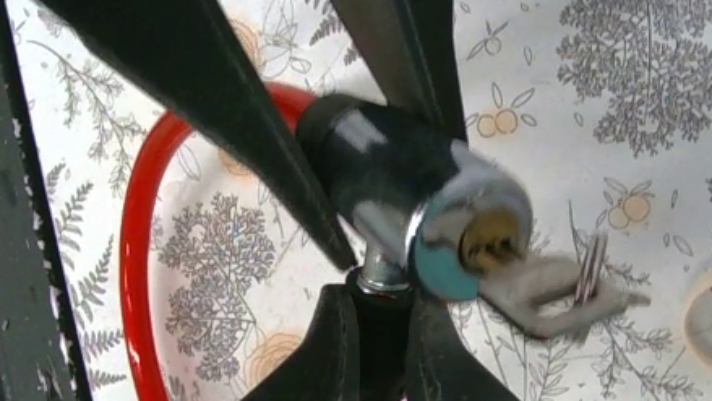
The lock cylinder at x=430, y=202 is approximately 2.3 centimeters in width.
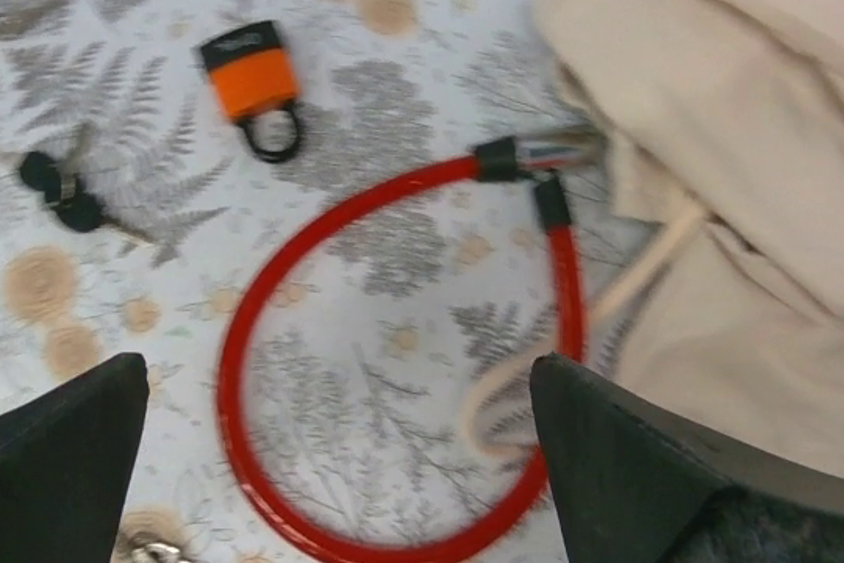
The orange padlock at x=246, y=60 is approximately 4.0 centimeters in width.
